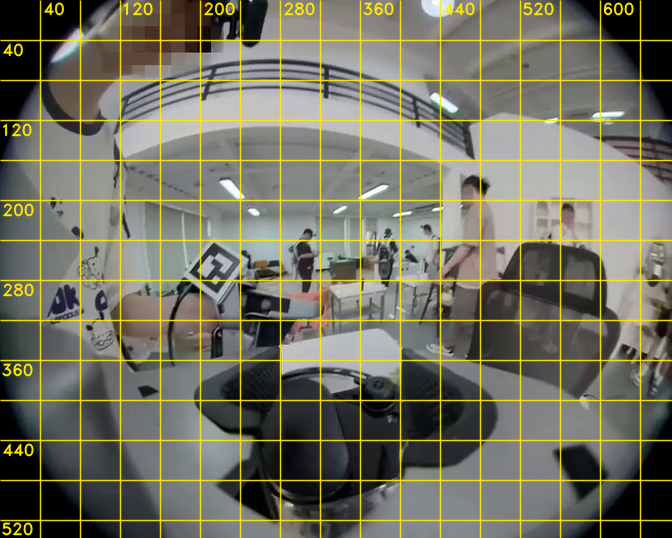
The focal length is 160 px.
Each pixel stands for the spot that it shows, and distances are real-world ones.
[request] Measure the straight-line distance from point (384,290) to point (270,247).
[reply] 4.95 m
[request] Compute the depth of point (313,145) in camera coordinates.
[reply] 2.07 m
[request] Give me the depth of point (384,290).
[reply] 2.10 m
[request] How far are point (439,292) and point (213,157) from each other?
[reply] 3.93 m
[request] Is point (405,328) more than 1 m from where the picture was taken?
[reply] yes
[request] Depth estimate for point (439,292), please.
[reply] 1.67 m
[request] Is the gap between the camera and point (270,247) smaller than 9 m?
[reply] yes
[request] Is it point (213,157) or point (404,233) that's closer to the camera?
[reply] point (213,157)
